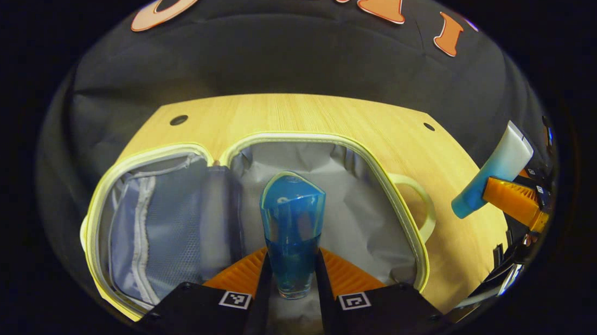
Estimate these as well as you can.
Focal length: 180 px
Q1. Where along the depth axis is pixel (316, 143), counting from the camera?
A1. 25.7cm

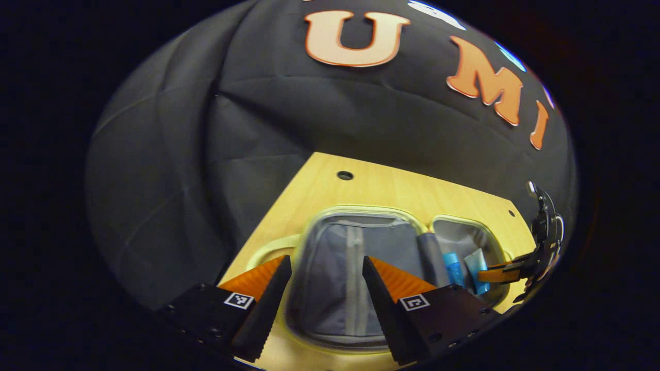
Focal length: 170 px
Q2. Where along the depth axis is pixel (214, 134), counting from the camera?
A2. 58.6cm

